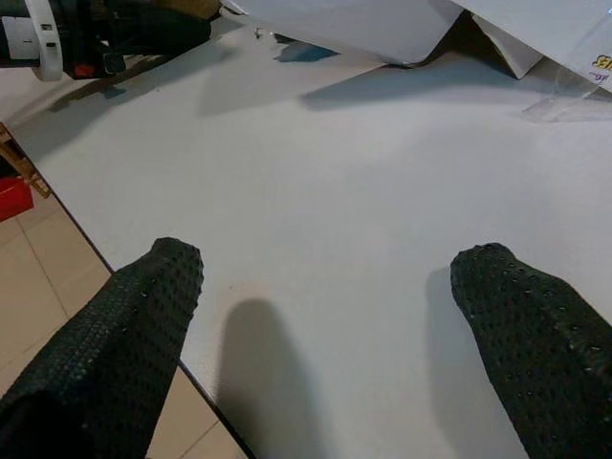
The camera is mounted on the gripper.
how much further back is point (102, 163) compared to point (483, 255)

The depth offset of point (102, 163) relative to point (483, 255) is 100 millimeters.

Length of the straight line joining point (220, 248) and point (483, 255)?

Measured point to point, point (220, 248) and point (483, 255) are 82 millimeters apart.

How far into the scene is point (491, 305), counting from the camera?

Measured from the camera, point (491, 305) is 80 millimeters away.

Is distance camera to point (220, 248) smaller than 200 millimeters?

yes

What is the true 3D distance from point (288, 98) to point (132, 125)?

Measured in 3D, the distance from point (288, 98) to point (132, 125) is 86 millimeters.

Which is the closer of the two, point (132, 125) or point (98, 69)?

For point (132, 125) versus point (98, 69), closer to the camera is point (132, 125).

